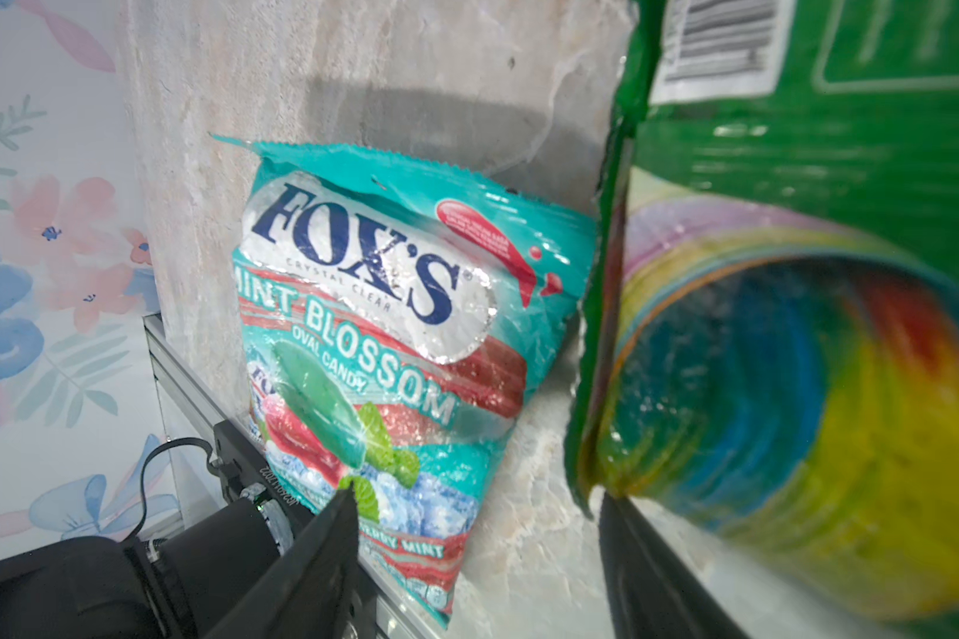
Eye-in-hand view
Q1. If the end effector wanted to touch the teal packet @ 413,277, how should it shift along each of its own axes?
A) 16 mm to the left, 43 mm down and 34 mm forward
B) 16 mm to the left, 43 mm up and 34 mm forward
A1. B

